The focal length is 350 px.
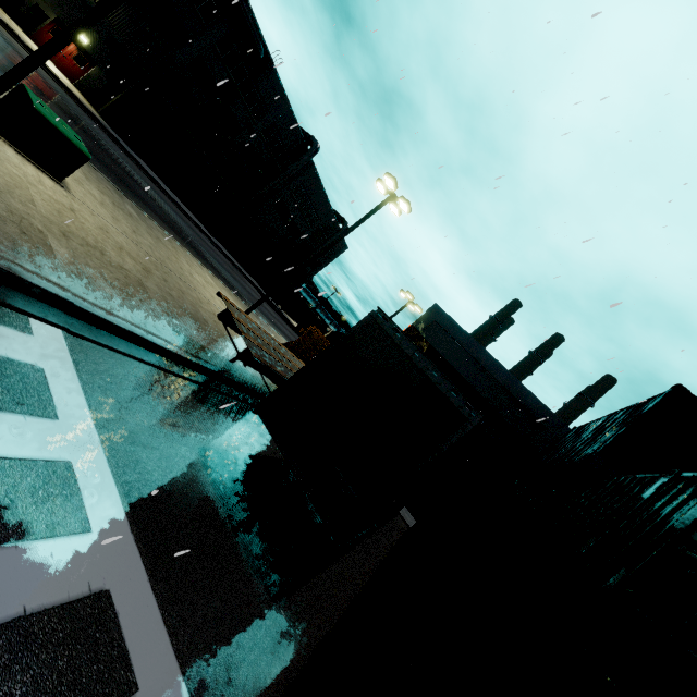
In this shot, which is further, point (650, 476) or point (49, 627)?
point (650, 476)

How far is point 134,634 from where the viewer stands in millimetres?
3096

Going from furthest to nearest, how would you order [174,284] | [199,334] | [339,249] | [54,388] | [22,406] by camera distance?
[339,249], [174,284], [199,334], [54,388], [22,406]

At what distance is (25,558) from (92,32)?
3549cm

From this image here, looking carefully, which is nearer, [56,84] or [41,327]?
[41,327]

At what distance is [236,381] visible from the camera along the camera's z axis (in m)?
9.76

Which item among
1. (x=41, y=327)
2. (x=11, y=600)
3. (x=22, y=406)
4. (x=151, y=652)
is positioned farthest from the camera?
(x=41, y=327)

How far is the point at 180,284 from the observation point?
1198cm

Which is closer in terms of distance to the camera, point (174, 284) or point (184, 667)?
point (184, 667)

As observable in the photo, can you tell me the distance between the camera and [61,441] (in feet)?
12.6

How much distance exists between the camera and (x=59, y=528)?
10.4 ft

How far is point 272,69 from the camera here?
32281 mm

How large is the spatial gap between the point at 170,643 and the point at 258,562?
7.07ft

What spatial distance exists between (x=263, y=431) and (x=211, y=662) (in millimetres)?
6261

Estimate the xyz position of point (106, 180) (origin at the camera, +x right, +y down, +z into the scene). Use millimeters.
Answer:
(-9256, -6427, 13312)

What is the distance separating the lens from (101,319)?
591cm

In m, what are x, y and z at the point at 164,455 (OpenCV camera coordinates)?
(-2.76, 1.61, 5.25)

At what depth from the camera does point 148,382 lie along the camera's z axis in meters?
6.30

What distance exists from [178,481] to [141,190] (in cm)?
2168

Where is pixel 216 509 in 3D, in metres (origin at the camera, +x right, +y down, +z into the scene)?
(-2.05, 2.49, 5.41)

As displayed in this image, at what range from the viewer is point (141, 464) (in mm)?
4680

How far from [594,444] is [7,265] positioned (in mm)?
11536

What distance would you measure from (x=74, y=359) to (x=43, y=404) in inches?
46.8
